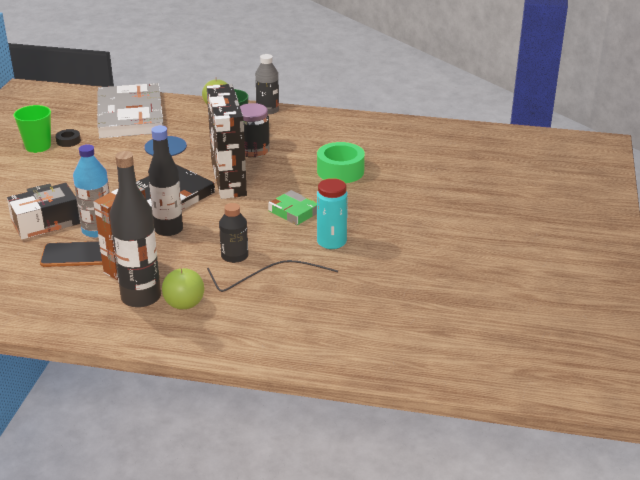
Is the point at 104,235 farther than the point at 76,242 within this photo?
No

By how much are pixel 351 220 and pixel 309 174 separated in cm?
21.5

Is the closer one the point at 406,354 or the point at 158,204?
the point at 406,354

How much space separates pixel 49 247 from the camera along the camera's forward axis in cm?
202.6

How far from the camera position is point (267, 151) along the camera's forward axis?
2362 millimetres

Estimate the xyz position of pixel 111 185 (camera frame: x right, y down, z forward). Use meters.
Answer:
(-0.465, -0.122, 2.248)

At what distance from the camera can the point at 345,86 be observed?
4.874 meters

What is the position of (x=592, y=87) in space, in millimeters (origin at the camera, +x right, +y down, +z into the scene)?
(1195, -669, 4419)

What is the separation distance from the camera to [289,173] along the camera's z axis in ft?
7.525

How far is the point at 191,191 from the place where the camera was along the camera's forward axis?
2.176 m

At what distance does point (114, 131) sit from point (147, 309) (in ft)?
2.333

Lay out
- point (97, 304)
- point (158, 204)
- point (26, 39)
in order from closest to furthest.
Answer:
point (97, 304) < point (158, 204) < point (26, 39)

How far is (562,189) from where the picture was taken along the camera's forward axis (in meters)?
2.235

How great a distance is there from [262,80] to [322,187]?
2.022ft

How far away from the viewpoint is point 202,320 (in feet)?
6.041

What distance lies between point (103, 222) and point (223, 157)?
1.174ft

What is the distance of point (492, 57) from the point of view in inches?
190.71
